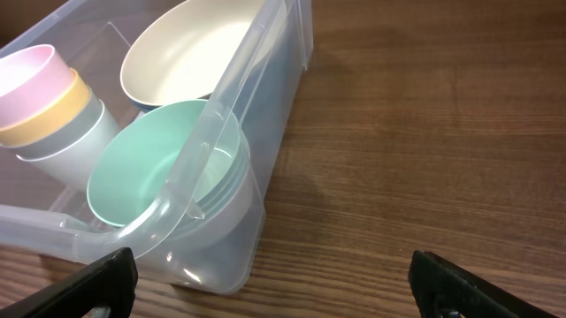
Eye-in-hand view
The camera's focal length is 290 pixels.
<question>what's the side-to-side gap from the fingers to the pink cup at (36, 74)
(a) right by 16.4 cm (b) left by 16.4 cm</question>
<answer>b</answer>
<question>Would moving the gripper 6 cm in its pointing direction leave it still before the pink cup at (36, 74)?
(a) Yes (b) No</question>
<answer>a</answer>
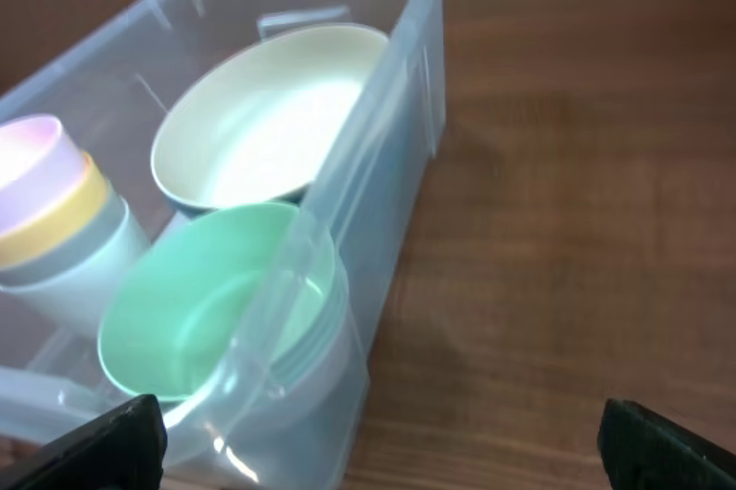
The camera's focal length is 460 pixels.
<question>what's the side-to-side gap from the fingers to the yellow cup at (9, 248)
(a) right by 17.6 cm (b) left by 17.6 cm</question>
<answer>b</answer>
<question>Would moving the gripper 20 cm in its pointing direction leave it still before the pink cup at (14, 168)?
(a) No (b) Yes</question>
<answer>a</answer>
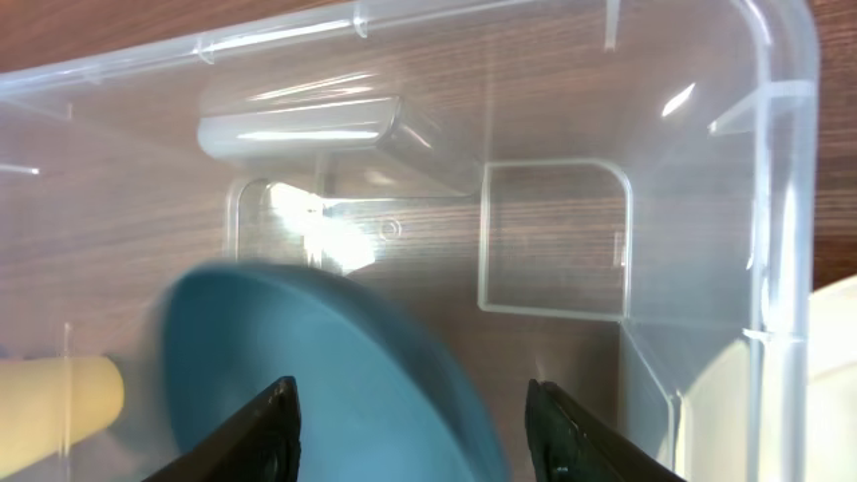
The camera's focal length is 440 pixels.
<question>what's the side-to-side gap from the fingers to the container at (525, 159)
(a) left by 5.0 cm (b) right by 5.0 cm</question>
<answer>b</answer>
<question>Would moving the gripper 30 cm in its pointing direction leave it still before the container at (525, 159)?
(a) No (b) Yes</question>
<answer>a</answer>
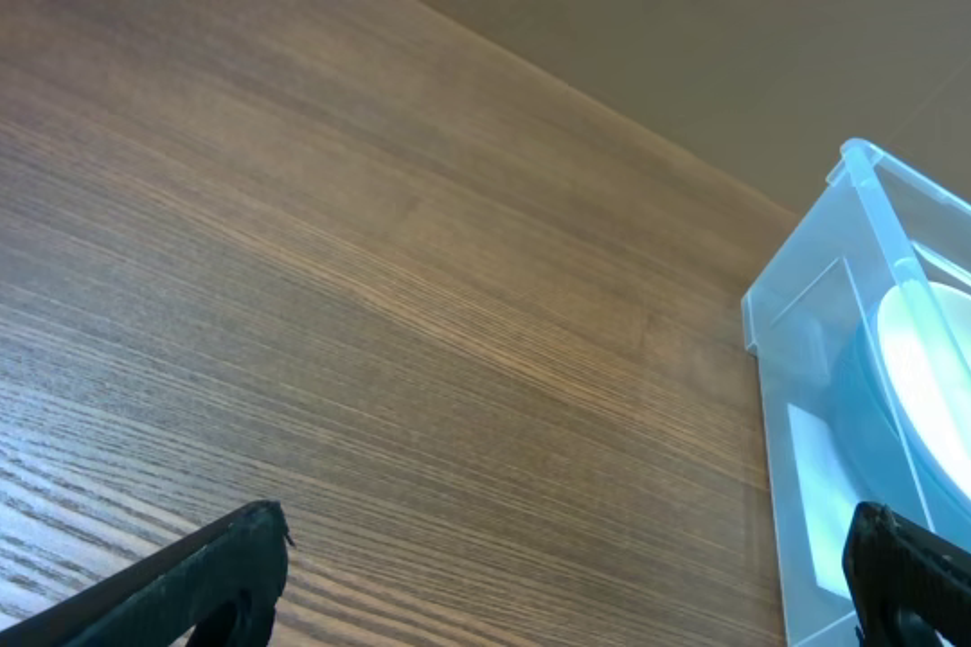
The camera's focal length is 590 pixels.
<question>what's the side-to-side gap from the fingers to the container at (950, 356)
(a) left by 15.4 cm (b) right by 15.4 cm</question>
<answer>b</answer>
<question>Would moving the gripper 6 cm in its pointing direction leave it still before the container at (950, 356)?
(a) No (b) Yes</question>
<answer>b</answer>
